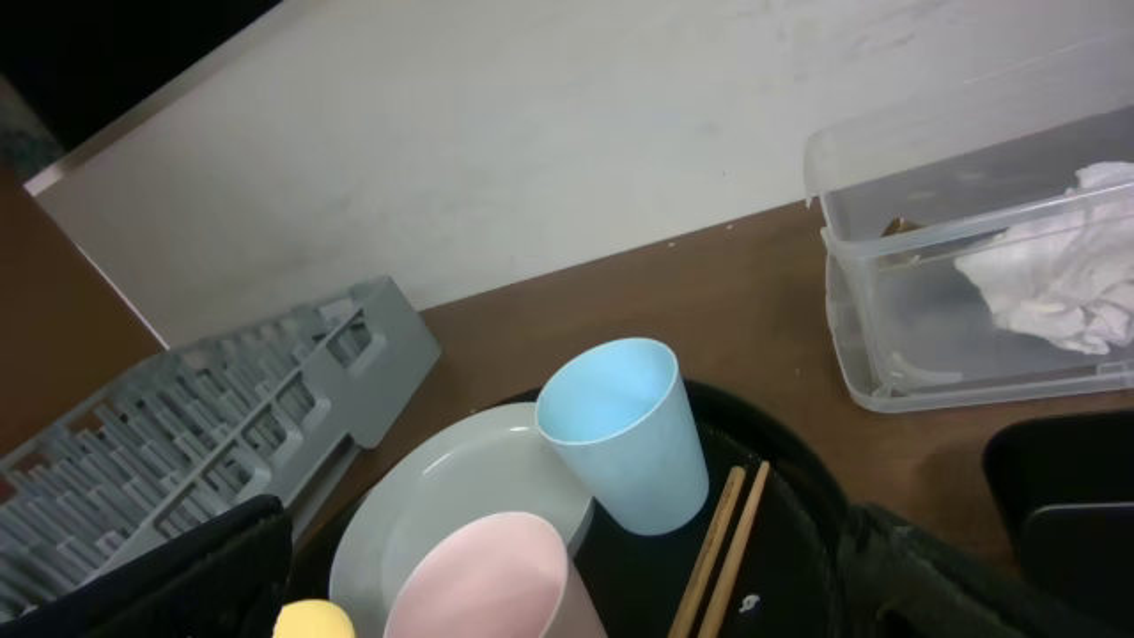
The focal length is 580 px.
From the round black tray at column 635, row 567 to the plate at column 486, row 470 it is 152 mm.
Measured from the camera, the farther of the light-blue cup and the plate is the plate.
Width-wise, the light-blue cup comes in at 66 mm.
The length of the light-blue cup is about 101 mm.
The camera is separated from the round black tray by 293 mm.
